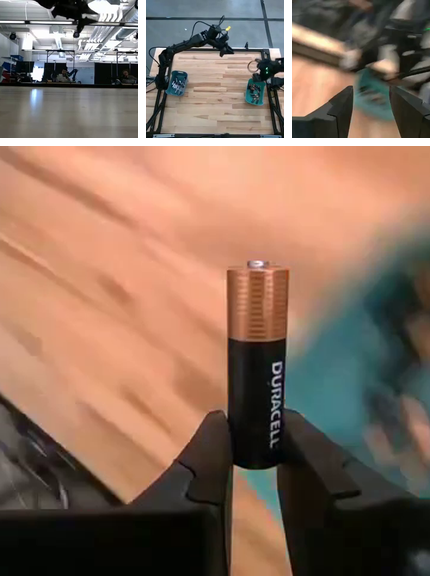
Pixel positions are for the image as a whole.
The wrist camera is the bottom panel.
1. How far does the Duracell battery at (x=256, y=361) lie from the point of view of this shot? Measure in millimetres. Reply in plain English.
Relative to the camera, the Duracell battery at (x=256, y=361) sits at a depth of 89 millimetres.
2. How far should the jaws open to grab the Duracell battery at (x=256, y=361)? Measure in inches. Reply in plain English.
To grasp the Duracell battery at (x=256, y=361), the gripper must open about 0.5 inches.
